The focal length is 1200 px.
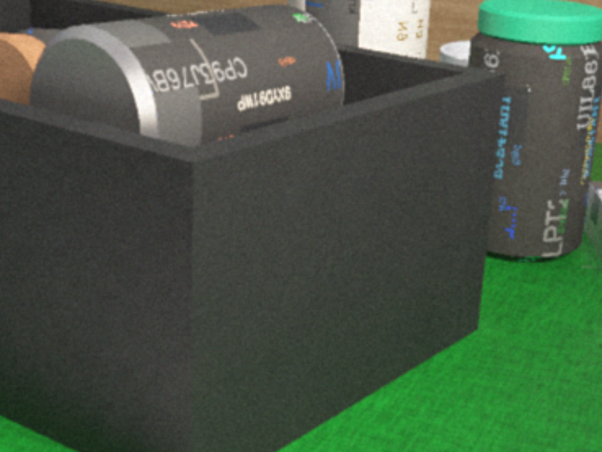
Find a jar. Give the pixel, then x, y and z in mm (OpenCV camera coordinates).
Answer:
(542, 121), at (123, -53, 613)

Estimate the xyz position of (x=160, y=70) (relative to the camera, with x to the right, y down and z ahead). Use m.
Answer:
(-0.050, -0.055, 0.428)

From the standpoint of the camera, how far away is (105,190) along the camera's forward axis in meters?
0.390

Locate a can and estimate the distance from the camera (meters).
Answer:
(191,72), 0.439 meters

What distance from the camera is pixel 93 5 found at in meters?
0.640

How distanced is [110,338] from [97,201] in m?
0.048

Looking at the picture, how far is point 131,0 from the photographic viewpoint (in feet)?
3.619

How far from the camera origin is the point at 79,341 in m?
0.417

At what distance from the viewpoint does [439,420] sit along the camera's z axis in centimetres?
46.8

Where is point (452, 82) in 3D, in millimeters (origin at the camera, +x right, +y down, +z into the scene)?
(62, -59, 494)

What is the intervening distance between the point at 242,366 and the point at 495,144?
0.177 meters

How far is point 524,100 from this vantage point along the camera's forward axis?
2.004ft

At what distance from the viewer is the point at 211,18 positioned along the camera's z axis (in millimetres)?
472

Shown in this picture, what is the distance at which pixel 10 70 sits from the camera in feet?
1.577
